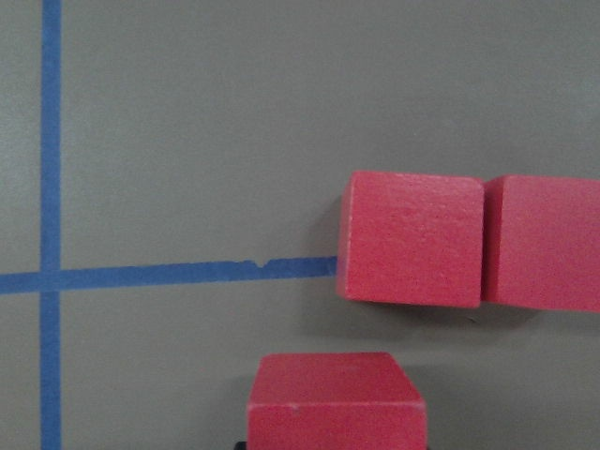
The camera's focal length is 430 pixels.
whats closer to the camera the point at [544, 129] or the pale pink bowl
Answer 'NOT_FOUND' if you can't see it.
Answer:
NOT_FOUND
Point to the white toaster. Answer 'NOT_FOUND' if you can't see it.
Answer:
NOT_FOUND
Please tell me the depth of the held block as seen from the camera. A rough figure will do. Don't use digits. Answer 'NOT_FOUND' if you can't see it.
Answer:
thirteen centimetres
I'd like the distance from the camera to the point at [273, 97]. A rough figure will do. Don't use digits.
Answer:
twenty-two centimetres
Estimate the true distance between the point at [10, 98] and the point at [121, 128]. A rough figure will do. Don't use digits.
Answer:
six centimetres
